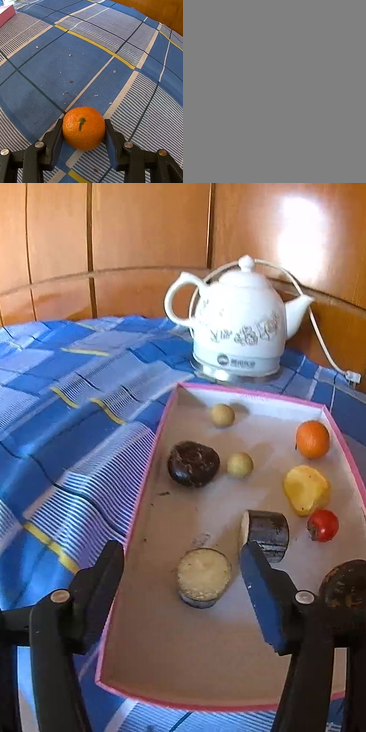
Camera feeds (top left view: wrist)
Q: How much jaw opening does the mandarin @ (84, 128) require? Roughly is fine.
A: It's about 4 centimetres across.
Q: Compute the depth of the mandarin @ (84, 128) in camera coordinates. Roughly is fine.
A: It's roughly 9 centimetres from the lens.
